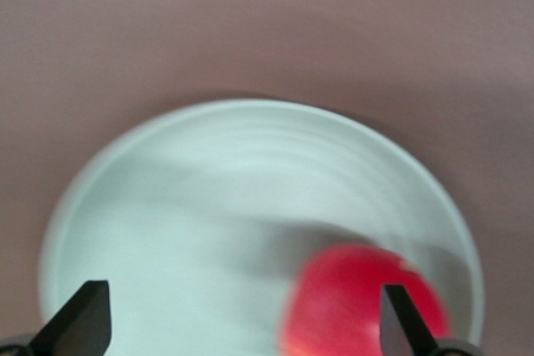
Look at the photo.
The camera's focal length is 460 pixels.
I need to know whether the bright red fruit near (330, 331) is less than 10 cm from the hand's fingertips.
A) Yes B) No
A) Yes
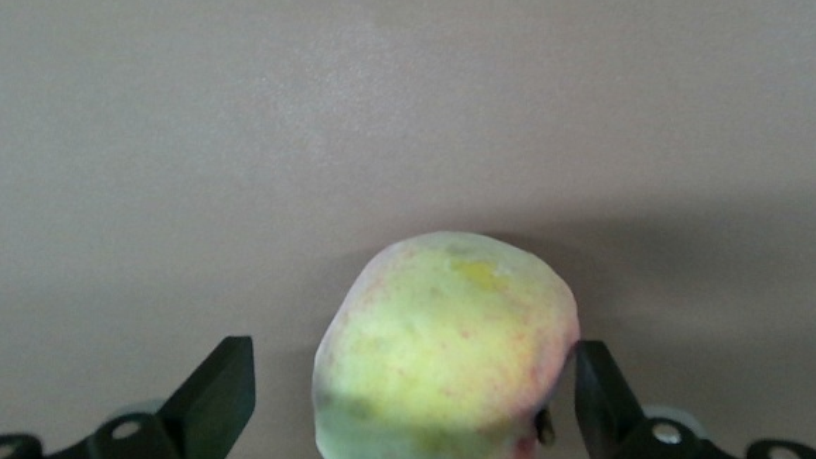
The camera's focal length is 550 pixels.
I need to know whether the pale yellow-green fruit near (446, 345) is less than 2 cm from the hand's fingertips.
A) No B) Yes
A) No
